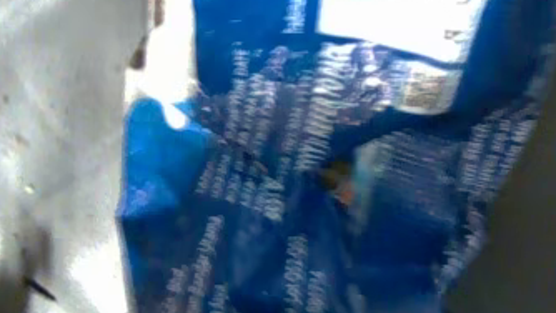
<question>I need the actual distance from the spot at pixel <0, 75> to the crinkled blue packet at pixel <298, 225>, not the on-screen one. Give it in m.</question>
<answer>0.063</answer>
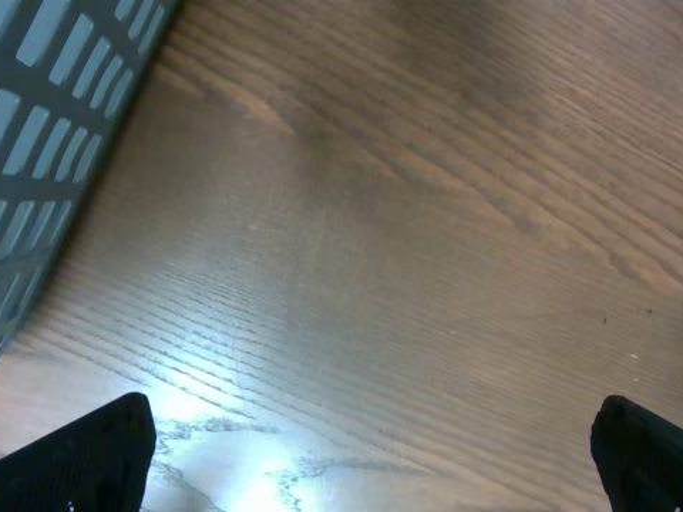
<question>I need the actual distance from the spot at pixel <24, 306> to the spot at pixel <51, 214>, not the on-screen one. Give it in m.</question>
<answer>0.062</answer>
